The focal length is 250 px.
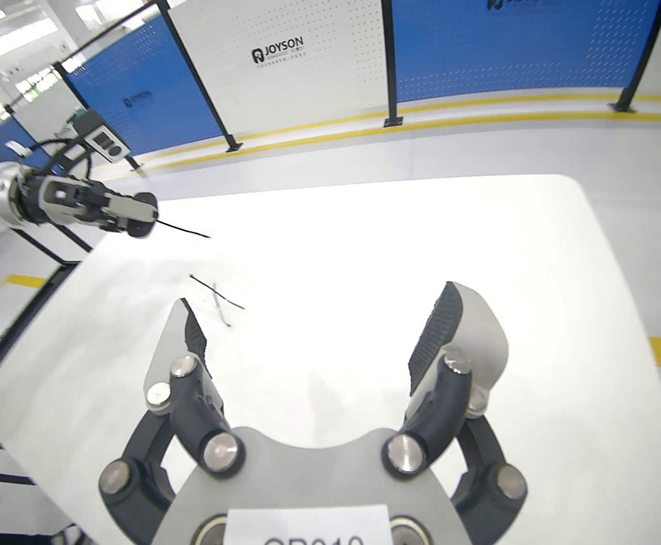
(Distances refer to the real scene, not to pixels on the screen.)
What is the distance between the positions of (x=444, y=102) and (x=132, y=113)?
2385mm

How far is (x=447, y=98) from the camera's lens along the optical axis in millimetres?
1674

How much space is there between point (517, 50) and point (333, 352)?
2.125 m

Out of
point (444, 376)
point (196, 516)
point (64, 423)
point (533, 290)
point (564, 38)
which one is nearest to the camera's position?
point (196, 516)

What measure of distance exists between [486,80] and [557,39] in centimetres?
43.0

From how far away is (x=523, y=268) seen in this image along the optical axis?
0.286m

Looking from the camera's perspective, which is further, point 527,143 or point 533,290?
point 527,143

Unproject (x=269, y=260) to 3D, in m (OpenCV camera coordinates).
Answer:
(-0.086, -0.015, 0.415)

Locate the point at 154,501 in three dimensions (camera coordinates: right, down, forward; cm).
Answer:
(-4.2, 5.8, 6.1)

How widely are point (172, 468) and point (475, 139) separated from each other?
1859 millimetres

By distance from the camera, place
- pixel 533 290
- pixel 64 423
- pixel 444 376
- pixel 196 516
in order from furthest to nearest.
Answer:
pixel 64 423 > pixel 533 290 > pixel 444 376 > pixel 196 516

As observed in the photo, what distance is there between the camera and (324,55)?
146.5cm

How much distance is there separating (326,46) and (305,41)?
123mm

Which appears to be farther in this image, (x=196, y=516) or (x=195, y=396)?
(x=195, y=396)

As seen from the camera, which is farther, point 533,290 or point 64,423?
point 64,423

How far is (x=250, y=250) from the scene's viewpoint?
445 millimetres

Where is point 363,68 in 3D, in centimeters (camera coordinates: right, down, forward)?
(26.6, -125.9, 149.1)

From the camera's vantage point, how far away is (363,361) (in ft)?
0.902

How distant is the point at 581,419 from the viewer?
0.190 meters

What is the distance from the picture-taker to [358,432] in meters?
0.235

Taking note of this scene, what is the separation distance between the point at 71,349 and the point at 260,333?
1.158 ft

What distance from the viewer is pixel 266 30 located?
1.401m

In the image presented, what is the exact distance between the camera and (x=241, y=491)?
5.4cm
